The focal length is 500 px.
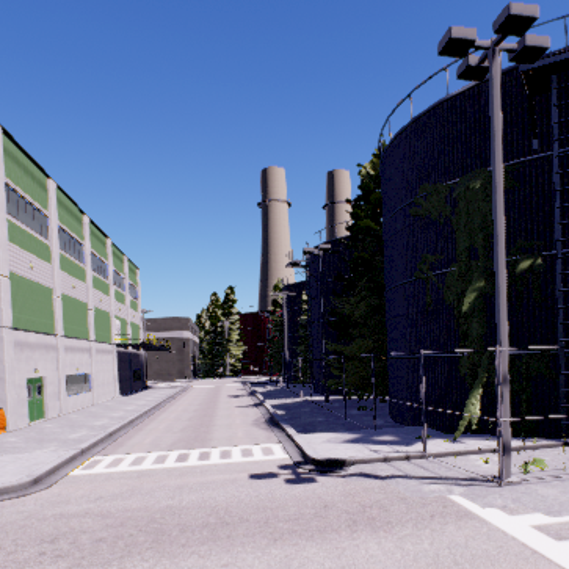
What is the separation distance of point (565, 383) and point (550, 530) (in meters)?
8.26

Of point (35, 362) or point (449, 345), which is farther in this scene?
point (35, 362)

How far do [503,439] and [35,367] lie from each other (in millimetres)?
26914

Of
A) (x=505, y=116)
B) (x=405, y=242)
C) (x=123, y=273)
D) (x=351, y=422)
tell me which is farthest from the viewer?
(x=123, y=273)

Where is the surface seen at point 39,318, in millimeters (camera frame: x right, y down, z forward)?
(-14153, 2346, 31171)

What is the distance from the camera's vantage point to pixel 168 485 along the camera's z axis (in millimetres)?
12698

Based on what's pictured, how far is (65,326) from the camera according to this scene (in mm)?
35680

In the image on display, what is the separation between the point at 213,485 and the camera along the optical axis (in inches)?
488

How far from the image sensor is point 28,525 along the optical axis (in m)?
9.98

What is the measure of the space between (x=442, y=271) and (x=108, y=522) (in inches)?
541

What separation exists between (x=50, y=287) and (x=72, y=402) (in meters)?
8.18

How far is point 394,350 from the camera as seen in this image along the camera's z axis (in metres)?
21.8

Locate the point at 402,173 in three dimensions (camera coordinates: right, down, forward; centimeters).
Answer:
(496, -440, 2135)

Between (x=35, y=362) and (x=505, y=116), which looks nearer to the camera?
(x=505, y=116)

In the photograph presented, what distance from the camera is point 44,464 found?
1516 cm

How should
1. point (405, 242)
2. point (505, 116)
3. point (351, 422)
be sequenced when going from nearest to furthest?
1. point (505, 116)
2. point (405, 242)
3. point (351, 422)

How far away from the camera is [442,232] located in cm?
1860

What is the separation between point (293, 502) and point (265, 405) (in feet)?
69.3

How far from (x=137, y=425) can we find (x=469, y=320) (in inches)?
701

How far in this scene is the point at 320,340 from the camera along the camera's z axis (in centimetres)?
4103

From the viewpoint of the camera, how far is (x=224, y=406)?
3472cm

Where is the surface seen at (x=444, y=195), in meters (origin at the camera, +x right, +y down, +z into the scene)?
(5.92, -3.12, 18.60)

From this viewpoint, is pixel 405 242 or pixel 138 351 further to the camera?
pixel 138 351
